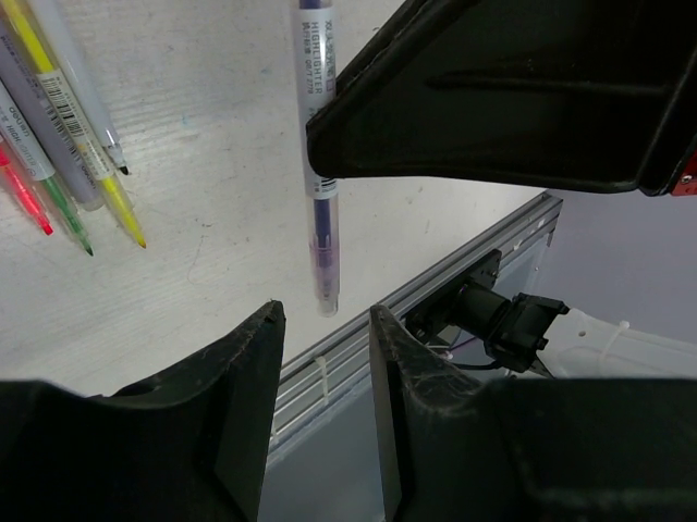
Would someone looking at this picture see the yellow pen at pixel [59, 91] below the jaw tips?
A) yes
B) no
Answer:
B
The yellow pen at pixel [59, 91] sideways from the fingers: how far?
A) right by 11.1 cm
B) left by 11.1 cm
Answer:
B
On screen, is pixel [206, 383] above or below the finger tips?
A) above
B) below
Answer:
B
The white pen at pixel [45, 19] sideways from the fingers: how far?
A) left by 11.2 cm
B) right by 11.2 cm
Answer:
A
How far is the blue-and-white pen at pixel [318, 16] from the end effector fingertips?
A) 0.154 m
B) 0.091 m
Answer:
B
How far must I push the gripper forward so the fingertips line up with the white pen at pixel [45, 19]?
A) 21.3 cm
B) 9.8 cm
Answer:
B
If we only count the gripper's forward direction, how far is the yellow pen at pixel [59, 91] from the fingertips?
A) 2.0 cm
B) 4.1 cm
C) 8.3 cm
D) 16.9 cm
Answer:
C
